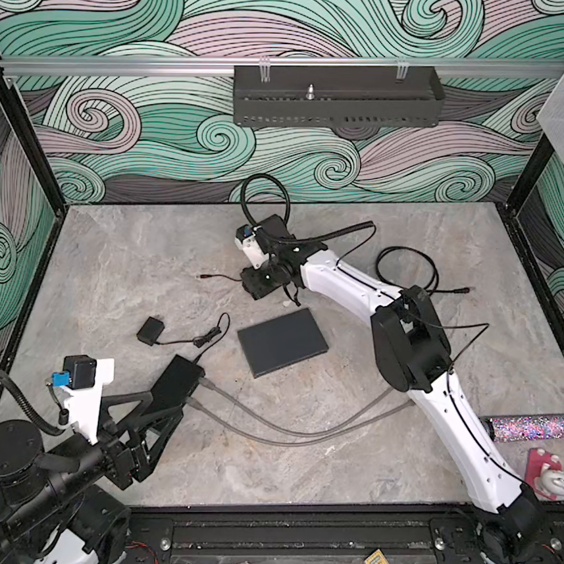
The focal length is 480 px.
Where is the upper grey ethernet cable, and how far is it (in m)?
(210, 385), 0.922 m
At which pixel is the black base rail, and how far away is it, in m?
(311, 540), 0.764 m
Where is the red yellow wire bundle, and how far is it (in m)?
(134, 543), 0.738 m
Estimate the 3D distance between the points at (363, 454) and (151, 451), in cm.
44.6
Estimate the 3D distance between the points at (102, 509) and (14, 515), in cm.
22.5
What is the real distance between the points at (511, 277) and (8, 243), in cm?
114.3
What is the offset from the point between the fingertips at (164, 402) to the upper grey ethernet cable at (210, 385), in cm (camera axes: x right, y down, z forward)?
2.2, 7.1, 30.9
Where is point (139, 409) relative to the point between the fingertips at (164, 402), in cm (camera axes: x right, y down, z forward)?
-3.5, 1.2, 1.2
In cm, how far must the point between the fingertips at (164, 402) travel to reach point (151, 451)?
7.0
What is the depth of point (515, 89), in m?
1.04
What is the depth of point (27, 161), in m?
1.14
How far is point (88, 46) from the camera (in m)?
0.97
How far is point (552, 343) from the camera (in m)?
0.99
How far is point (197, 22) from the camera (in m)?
0.93
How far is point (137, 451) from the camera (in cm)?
52.4
